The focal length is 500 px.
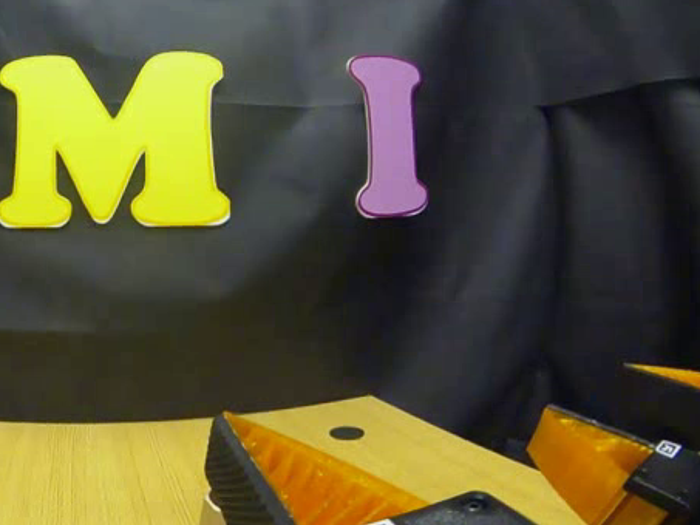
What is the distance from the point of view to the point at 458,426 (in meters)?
0.626

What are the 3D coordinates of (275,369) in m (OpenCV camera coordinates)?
(-0.072, 0.126, 0.508)

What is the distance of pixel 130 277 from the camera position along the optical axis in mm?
408

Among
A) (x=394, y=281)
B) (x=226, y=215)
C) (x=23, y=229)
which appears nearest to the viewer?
(x=23, y=229)

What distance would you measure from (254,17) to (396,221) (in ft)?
0.923

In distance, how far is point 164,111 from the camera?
40.4cm

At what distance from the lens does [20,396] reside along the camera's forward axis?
0.373 metres

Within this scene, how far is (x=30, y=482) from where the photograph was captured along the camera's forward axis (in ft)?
0.984

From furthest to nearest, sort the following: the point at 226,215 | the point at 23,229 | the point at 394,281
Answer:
the point at 394,281 > the point at 226,215 > the point at 23,229

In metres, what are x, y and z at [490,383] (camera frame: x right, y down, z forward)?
(0.206, 0.174, 0.632)

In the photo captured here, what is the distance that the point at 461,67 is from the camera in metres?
0.593

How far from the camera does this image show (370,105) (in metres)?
0.516

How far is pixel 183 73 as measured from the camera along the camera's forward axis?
1.343 feet

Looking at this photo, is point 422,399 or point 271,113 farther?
point 422,399

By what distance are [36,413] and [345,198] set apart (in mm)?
393

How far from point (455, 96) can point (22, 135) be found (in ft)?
1.648

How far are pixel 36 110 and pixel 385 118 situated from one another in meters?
0.361

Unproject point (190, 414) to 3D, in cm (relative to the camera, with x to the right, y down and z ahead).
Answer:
(-14.8, 17.7, 46.5)

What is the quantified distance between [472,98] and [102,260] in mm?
491

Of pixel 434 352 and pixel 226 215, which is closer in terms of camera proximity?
pixel 226 215

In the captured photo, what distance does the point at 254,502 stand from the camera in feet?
0.336

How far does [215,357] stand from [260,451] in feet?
1.196

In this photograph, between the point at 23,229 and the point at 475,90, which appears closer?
the point at 23,229
